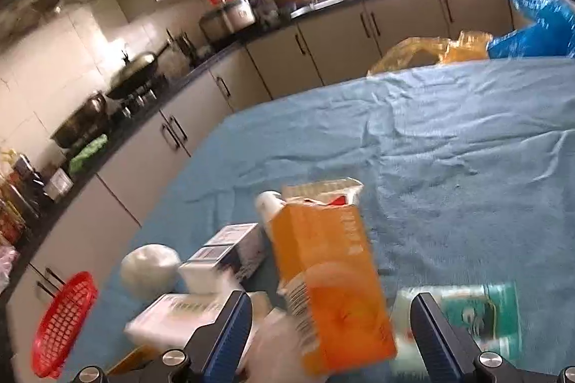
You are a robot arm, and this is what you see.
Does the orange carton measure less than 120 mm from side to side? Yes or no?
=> yes
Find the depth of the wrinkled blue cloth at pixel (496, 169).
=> 253 mm
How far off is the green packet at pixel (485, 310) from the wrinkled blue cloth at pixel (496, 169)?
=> 152 mm
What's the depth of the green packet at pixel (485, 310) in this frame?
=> 155 mm
